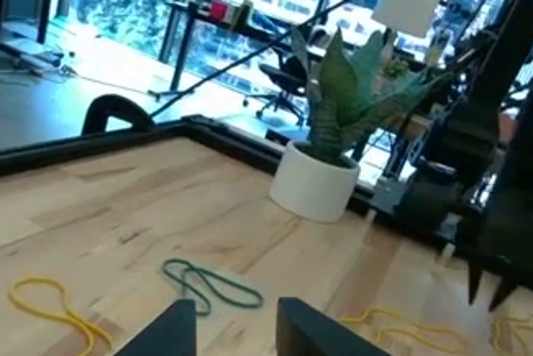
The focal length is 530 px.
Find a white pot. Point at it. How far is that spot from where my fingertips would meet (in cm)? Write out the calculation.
Where the fingertips would meet: at (243, 323), depth ≈ 11.0 cm
White pot: at (320, 182), depth ≈ 64.6 cm
Forward = object depth − fingertip depth = 64.6 − 11.0 = 53.6 cm
Right of the fingertips ≈ 14.4 cm
Down from the fingertips ≈ -7.7 cm
Distance = √(forward² + right² + down²) = √(53.6² + 14.4² + (-7.7)²) = 56.0 cm
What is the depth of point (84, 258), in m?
0.432
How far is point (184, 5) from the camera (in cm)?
393.2
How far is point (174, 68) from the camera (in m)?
4.135
